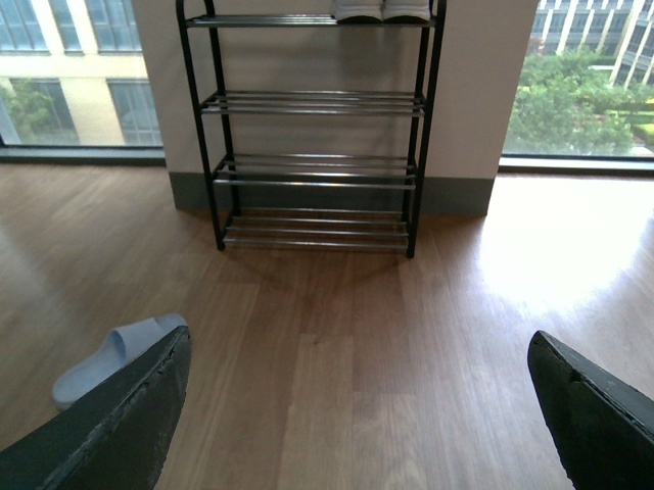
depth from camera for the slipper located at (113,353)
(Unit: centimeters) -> 76 cm or so.
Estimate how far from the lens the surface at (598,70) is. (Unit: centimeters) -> Looks like 140 cm.
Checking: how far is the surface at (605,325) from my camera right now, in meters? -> 0.83 m.
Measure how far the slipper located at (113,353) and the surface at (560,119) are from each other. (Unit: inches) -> About 63 in, straight-line.
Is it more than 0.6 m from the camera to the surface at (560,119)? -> Yes.
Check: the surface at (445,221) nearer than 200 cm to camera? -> Yes.
